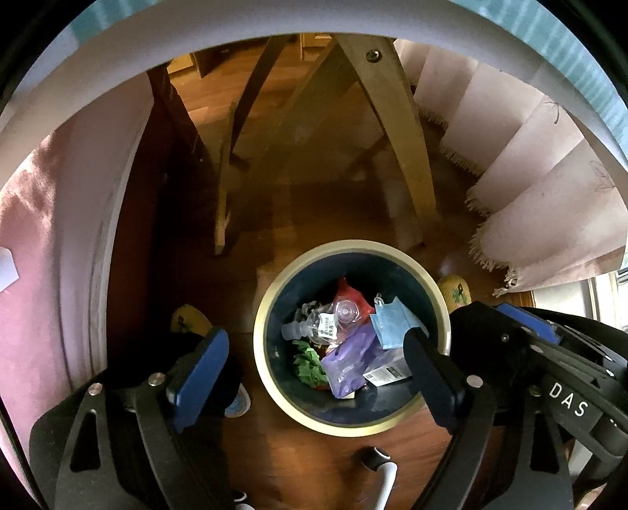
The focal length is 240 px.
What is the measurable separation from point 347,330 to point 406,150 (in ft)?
0.802

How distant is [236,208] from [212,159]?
0.432 metres

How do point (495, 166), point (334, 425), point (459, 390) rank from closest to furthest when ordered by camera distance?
point (459, 390) < point (334, 425) < point (495, 166)

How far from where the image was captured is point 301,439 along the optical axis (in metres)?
0.428

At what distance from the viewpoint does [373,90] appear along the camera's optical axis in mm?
148

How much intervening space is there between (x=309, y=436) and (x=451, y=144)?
0.843 m

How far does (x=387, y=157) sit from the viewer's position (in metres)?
0.653

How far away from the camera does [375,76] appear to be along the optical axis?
0.444ft

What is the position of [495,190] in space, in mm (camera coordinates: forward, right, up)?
(429, 431, 176)

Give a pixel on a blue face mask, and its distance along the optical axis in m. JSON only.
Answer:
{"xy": [388, 326], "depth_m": 0.313}

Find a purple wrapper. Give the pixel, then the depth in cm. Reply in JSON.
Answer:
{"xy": [349, 361], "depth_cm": 29.8}

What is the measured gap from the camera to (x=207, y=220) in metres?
0.580

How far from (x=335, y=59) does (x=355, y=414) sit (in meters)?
0.390

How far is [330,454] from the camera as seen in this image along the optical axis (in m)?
0.417

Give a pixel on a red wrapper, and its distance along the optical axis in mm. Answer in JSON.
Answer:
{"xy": [349, 292], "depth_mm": 375}

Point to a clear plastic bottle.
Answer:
[317, 326]

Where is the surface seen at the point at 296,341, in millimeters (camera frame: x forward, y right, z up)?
(369, -25, -122)

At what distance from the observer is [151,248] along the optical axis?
1.323 feet

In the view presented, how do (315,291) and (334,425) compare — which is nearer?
(334,425)

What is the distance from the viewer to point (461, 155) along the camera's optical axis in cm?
55.7

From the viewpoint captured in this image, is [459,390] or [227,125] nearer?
[459,390]

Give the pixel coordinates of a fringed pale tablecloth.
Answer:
(549,204)
